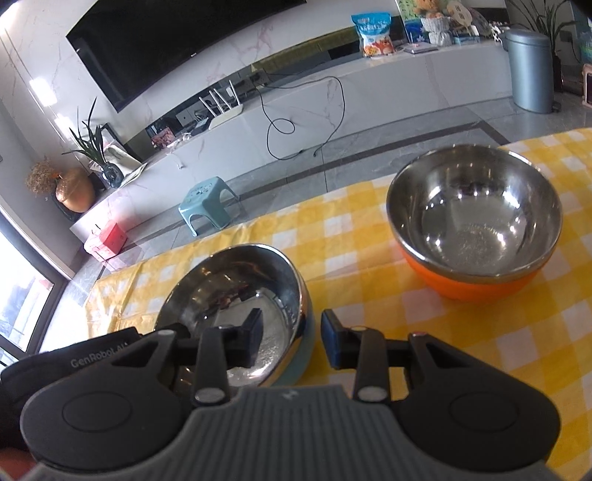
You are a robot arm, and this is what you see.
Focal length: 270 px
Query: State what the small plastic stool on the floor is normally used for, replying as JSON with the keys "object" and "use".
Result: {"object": "small plastic stool", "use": "sitting on"}
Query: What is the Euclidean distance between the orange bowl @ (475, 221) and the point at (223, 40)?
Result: That's roughly 1.469m.
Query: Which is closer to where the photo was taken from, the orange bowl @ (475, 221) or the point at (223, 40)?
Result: The orange bowl @ (475, 221) is closer to the camera.
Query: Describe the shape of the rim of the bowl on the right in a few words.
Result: Round, like a circle
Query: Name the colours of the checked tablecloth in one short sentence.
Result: The tablecloth is yellow and white.
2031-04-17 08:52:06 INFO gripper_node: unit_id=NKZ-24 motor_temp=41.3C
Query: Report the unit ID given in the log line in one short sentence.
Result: The unit ID is NKZ-24.
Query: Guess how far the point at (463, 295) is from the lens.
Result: Maybe 0.145m.
